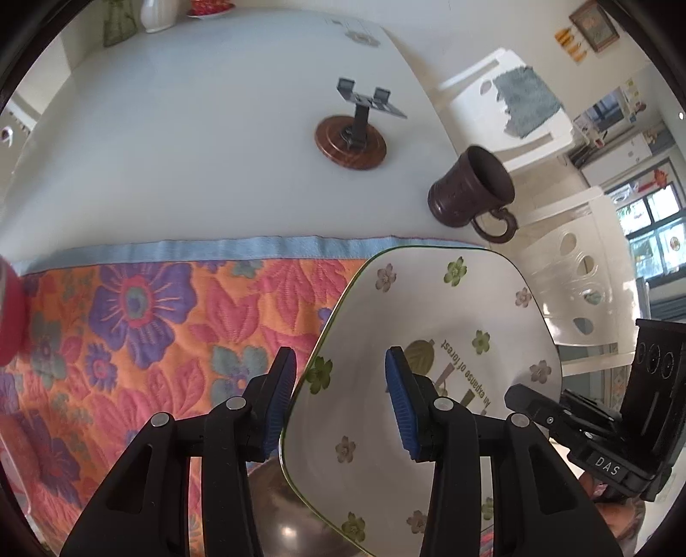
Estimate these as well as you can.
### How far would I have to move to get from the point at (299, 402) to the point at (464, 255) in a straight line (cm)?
Somewhere around 12.3 centimetres.

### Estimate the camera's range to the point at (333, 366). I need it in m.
I'd say 0.114 metres.

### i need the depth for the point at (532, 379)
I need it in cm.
It's about 14.6 centimetres away.

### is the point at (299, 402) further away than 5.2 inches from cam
No.

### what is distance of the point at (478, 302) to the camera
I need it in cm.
Around 15.4 centimetres.

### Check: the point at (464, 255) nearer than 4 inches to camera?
No.

